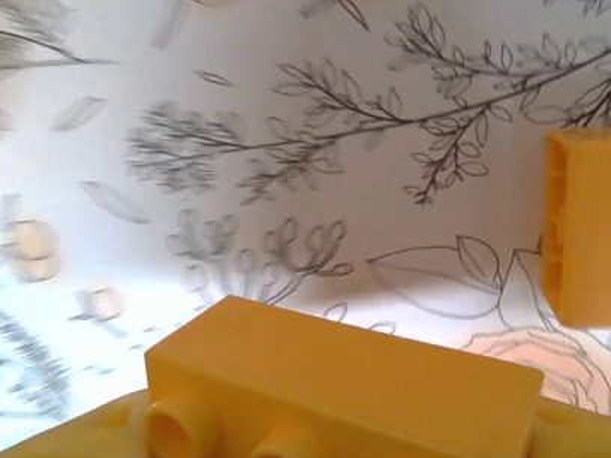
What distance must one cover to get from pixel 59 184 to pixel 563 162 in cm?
9.6

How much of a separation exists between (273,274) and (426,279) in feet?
0.099

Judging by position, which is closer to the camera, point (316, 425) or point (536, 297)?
point (316, 425)

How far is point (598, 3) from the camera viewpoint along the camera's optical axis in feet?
0.308

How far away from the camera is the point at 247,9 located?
103 millimetres

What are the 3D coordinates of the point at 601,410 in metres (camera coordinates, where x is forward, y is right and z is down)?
(0.116, 0.059, 0.036)

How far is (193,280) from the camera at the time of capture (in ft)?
0.398

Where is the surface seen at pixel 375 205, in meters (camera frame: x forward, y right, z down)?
(0.111, 0.013, -0.004)

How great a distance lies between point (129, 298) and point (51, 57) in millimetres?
51

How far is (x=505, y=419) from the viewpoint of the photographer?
2.68 inches

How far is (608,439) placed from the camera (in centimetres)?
7.3

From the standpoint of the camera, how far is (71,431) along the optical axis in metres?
0.080

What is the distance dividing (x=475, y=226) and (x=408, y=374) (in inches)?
1.72

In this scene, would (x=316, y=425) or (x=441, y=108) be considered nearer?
(x=316, y=425)

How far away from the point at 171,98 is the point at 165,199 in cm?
2.0

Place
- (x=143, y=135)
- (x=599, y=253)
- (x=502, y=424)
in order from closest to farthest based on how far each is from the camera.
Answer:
1. (x=502, y=424)
2. (x=599, y=253)
3. (x=143, y=135)

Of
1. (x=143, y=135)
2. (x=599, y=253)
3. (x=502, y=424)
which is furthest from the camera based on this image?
(x=143, y=135)

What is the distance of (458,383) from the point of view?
73 millimetres

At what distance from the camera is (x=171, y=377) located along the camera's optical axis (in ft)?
0.252

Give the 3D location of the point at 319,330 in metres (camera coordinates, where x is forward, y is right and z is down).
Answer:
(0.083, 0.002, 0.014)

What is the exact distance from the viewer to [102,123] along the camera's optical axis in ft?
0.375

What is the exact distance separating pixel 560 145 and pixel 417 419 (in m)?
0.053
